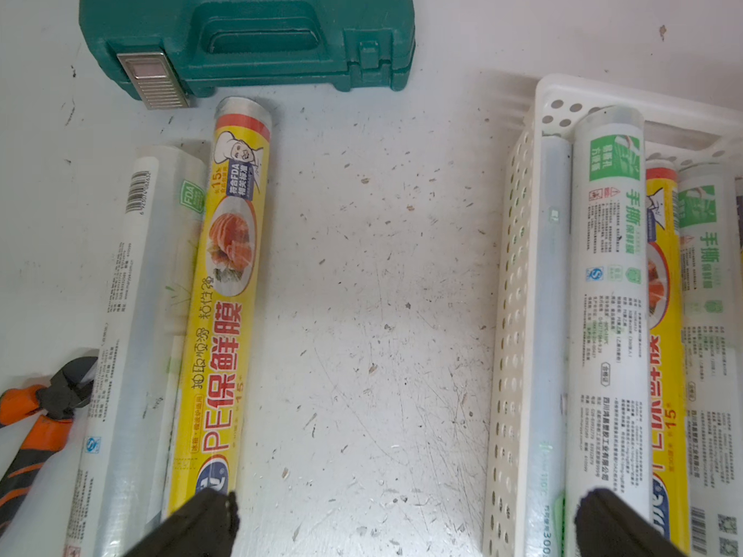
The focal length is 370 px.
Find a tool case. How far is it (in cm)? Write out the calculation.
Position in the image: (180, 35)
Edges: (85, 40), (414, 40)
Apparent size = 414 - 85 = 329 px
Real size ≈ 23.3 cm
Depth = focal length * real size / apparent size = 370 * 23.3 / 329 = 26.2 cm
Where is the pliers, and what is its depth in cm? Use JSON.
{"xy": [60, 397], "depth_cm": 24.6}
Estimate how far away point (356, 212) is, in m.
0.310
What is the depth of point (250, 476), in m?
0.262
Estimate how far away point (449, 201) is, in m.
0.322
